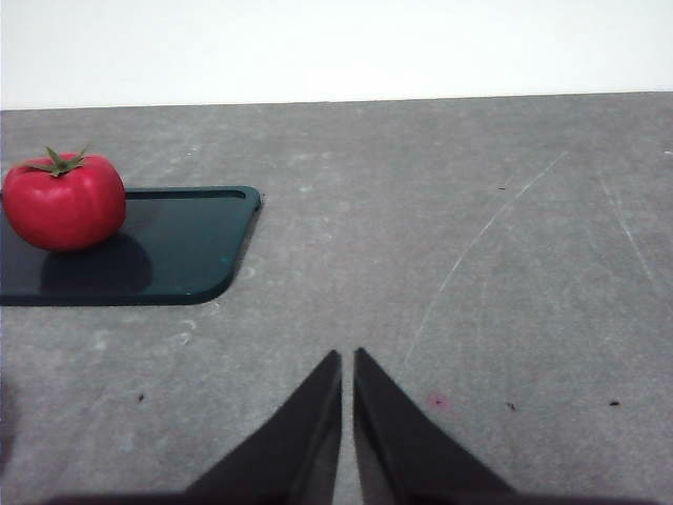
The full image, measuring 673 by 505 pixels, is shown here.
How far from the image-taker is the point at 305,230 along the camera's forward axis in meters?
0.39

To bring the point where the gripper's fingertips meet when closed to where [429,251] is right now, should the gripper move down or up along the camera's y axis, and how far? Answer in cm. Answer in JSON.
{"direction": "up", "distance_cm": 2.9}

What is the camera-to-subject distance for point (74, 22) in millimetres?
633

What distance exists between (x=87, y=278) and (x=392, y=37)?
49.4 cm

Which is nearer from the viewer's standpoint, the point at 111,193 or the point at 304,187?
the point at 111,193

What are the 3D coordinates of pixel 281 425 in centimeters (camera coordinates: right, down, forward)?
(-1.1, 3.1, 8.5)

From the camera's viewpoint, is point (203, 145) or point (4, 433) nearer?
point (4, 433)

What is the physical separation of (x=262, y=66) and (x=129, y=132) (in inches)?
7.80

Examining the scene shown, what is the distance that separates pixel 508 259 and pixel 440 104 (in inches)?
14.74

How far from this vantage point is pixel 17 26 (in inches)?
25.01

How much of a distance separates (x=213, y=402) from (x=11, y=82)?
0.67 metres

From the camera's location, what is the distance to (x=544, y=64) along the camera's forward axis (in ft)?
2.15

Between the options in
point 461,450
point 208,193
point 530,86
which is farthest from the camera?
point 530,86

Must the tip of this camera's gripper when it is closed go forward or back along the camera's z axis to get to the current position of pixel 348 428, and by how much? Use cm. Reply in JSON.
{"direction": "forward", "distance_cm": 11.2}

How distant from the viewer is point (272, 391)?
0.26 meters

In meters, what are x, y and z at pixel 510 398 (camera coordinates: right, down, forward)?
(0.086, 0.077, 0.248)

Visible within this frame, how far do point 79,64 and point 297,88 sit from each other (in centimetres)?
30.3

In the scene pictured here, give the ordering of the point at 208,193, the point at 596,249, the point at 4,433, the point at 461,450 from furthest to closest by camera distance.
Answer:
1. the point at 208,193
2. the point at 596,249
3. the point at 4,433
4. the point at 461,450

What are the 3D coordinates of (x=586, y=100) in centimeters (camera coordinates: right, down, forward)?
(33.1, -20.7, 65.5)

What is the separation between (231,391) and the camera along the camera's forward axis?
258mm

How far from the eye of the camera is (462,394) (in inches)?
9.88

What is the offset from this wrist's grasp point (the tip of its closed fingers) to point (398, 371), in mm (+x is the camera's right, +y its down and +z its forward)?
(29, 38, 142)

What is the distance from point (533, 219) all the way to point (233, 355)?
10.47 inches

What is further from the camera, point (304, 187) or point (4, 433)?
point (304, 187)

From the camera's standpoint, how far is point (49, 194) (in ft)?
1.09

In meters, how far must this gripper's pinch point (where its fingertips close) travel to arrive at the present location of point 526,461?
0.14

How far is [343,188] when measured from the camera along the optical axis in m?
0.45
